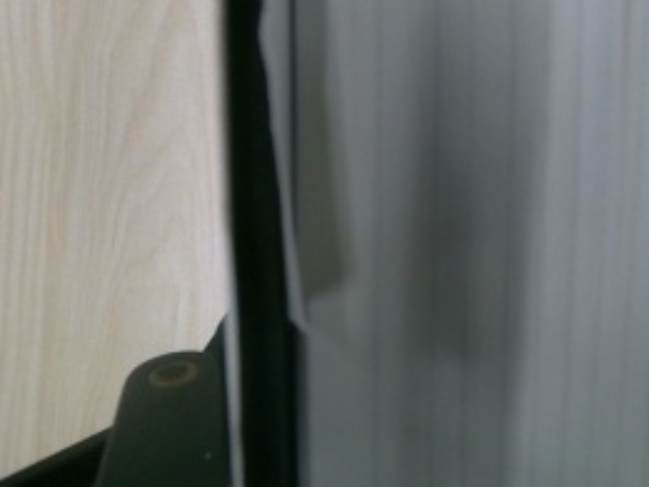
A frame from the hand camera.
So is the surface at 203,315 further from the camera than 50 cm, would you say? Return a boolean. false
